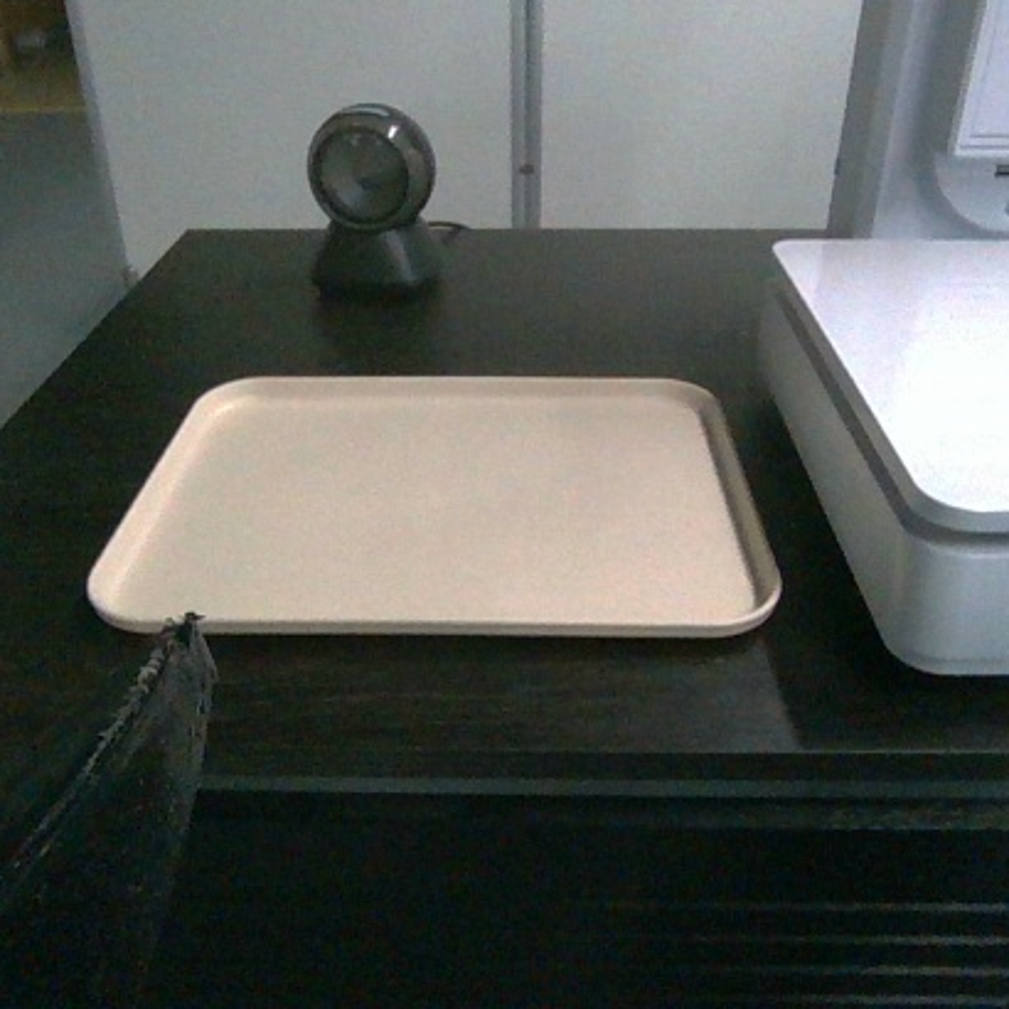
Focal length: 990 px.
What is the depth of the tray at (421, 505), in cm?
48.4
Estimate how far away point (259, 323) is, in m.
0.699
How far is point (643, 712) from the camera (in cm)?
38.4
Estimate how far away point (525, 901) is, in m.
0.390
